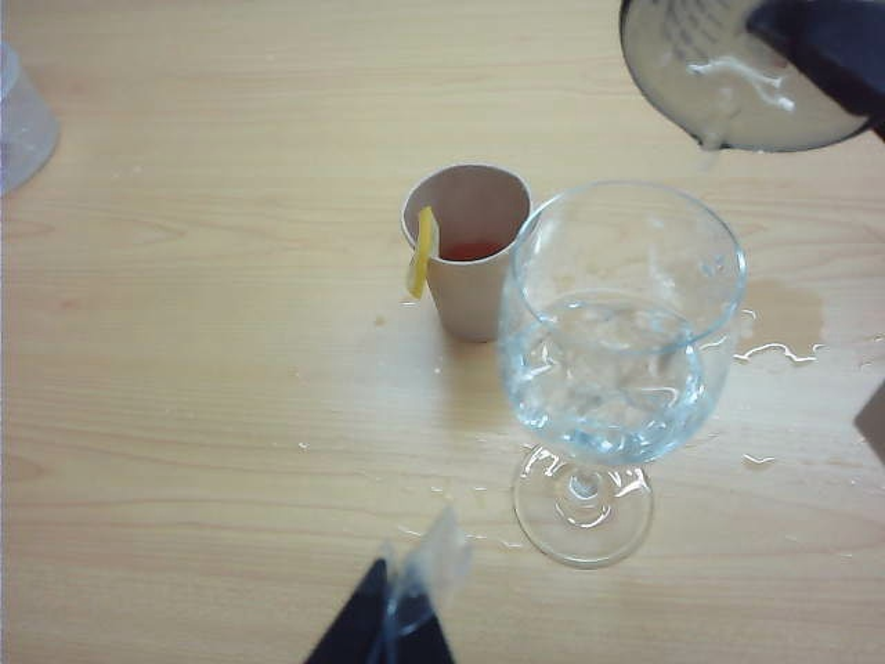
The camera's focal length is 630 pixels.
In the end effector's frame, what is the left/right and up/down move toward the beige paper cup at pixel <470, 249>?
1.7 cm right / 7.0 cm down
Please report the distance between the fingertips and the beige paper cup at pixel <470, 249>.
32.6 cm
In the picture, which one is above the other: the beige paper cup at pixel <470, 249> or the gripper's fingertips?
the beige paper cup at pixel <470, 249>
